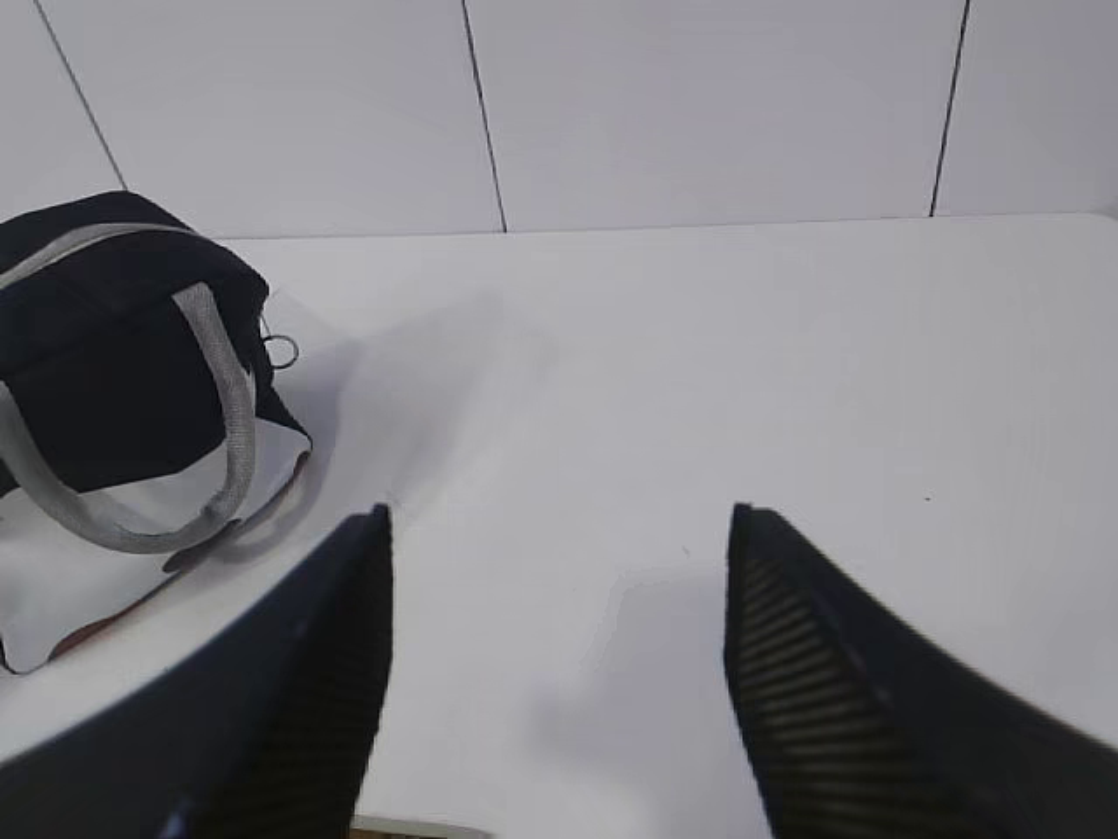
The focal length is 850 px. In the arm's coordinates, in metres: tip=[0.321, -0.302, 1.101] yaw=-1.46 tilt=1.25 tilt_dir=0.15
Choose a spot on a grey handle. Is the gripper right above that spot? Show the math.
Grey handle: pixel (28, 467)
Going straight down, the gripper lands: below the image
Offset right in the image ≈ -0.282 m
Offset up in the image ≈ 0.225 m
Image right, in the arm's axes = (cos(yaw), sin(yaw)) = (cos(-1.46), sin(-1.46)) = (0.111, -0.994)
Image up, in the arm's axes = (-sin(yaw), cos(yaw)) = (0.994, 0.111)
Move = offset right × image right + offset up × image up = -0.282 × (0.111, -0.994) + 0.225 × (0.994, 0.111) = (0.192, 0.305) m
Goal = tip + move = (0.321, -0.302) + (0.192, 0.305) = (0.513, 0.003) m
Distance to move = √(0.192² + 0.305²) = 0.360 m
Lined up (within 0.02 m)? 0.360 ≥ 0.02, so no
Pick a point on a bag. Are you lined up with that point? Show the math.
Bag: pixel (149, 432)
Going straight down, the gripper lands: below the image
Offset right in the image ≈ -0.241 m
Offset up in the image ≈ 0.263 m
Image right, in the arm's axes = (cos(yaw), sin(yaw)) = (cos(-1.46), sin(-1.46)) = (0.111, -0.994)
Image up, in the arm's axes = (-sin(yaw), cos(yaw)) = (0.994, 0.111)
Move = offset right × image right + offset up × image up = -0.241 × (0.111, -0.994) + 0.263 × (0.994, 0.111) = (0.235, 0.269) m
Goal = tip + move = (0.321, -0.302) + (0.235, 0.269) = (0.556, -0.033) m
Distance to move = √(0.235² + 0.269²) = 0.357 m
Lined up (within 0.02 m)? 0.357 ≥ 0.02, so no
